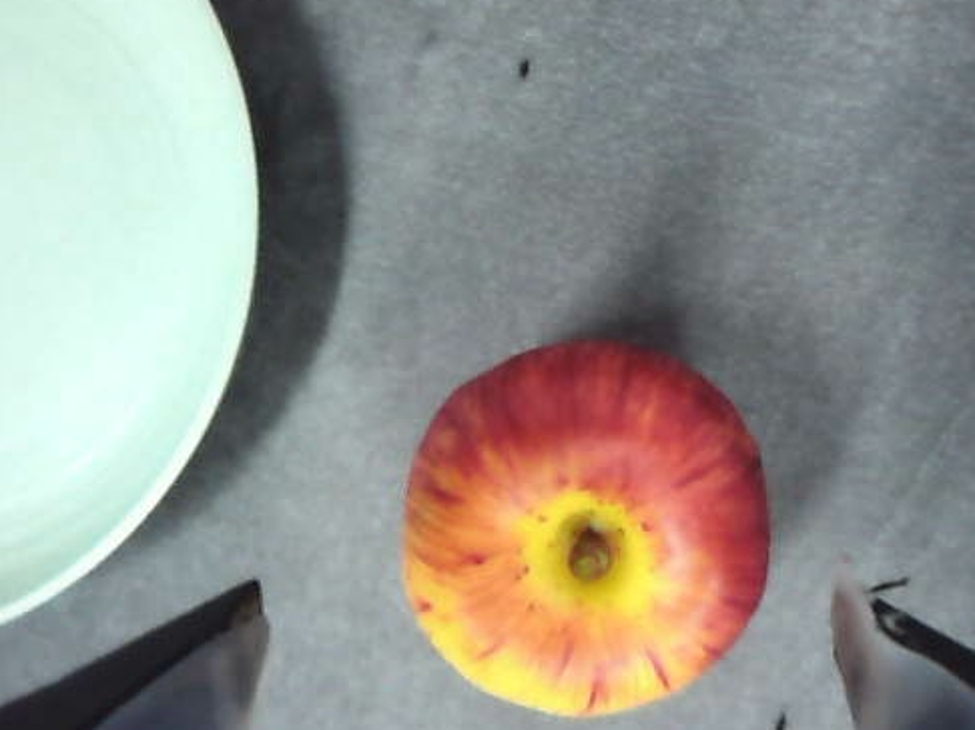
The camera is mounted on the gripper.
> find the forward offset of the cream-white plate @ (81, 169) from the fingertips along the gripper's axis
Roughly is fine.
5 in
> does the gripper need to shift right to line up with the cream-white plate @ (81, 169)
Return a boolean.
False
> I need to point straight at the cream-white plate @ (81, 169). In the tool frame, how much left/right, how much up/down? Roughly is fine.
5 in left, then 2 in up
